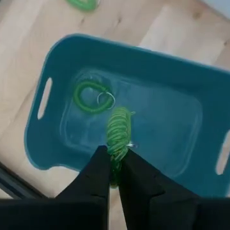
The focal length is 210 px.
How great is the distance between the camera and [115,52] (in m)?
0.209

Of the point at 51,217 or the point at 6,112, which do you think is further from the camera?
the point at 6,112

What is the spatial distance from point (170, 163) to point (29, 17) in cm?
26.9

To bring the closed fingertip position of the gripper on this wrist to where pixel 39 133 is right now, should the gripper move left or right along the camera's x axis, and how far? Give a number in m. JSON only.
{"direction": "left", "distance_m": 0.076}

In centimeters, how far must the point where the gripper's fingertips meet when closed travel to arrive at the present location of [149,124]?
16.9

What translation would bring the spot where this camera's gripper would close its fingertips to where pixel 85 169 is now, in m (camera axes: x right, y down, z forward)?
(-0.009, 0.000, -0.033)

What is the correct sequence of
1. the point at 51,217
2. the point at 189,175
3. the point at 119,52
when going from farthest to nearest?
1. the point at 189,175
2. the point at 119,52
3. the point at 51,217

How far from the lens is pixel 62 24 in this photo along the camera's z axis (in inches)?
10.75

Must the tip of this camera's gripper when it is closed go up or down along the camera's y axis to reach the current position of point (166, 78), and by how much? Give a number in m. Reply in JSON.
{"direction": "up", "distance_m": 0.062}

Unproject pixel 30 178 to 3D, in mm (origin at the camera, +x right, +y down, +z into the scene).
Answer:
(-112, 84, 262)

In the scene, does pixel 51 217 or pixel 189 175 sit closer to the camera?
pixel 51 217

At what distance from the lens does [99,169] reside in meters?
0.077

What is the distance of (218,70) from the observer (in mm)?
191

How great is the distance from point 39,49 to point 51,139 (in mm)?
125

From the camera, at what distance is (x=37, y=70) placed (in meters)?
0.268

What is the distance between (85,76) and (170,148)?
0.469ft

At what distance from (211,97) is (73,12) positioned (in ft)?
0.667

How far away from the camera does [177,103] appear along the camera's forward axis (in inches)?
10.74

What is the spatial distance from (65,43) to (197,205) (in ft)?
0.627

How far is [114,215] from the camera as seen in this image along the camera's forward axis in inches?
9.73

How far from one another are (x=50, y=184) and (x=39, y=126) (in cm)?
9.4

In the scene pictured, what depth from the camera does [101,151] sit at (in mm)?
98

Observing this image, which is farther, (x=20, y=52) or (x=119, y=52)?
(x=20, y=52)

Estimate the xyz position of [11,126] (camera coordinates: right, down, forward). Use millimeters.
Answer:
(-140, 15, 267)

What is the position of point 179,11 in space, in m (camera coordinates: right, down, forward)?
(0.083, -0.136, 0.281)

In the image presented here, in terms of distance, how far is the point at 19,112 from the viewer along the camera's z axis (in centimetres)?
26.8

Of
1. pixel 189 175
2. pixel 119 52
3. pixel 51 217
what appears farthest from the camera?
pixel 189 175
